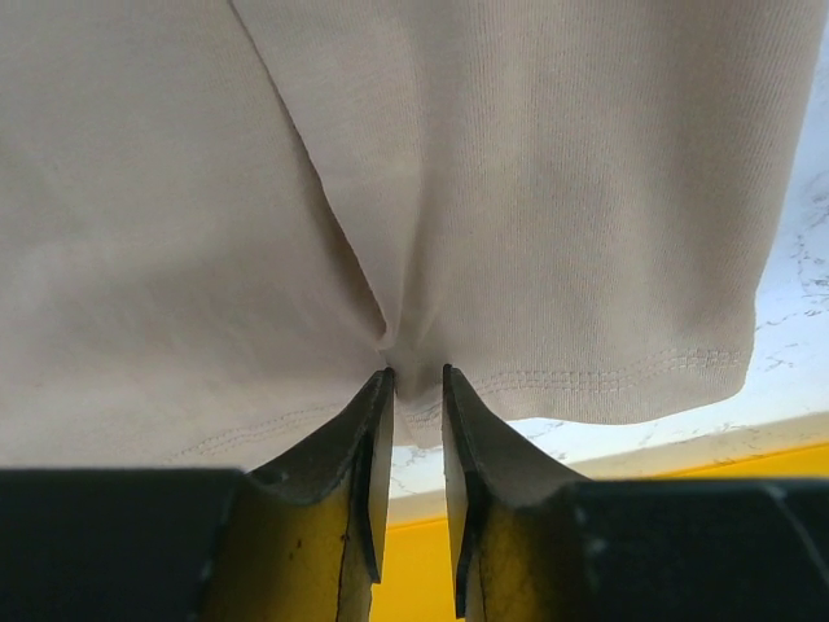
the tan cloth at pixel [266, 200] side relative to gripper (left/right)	Left
